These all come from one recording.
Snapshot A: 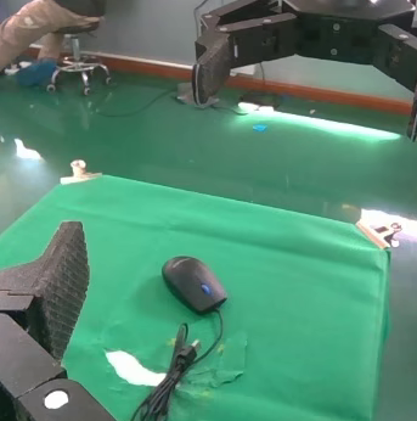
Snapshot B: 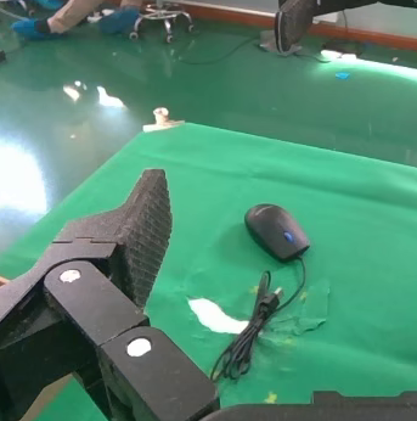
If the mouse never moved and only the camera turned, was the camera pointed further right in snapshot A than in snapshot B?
yes
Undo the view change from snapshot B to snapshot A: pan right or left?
left
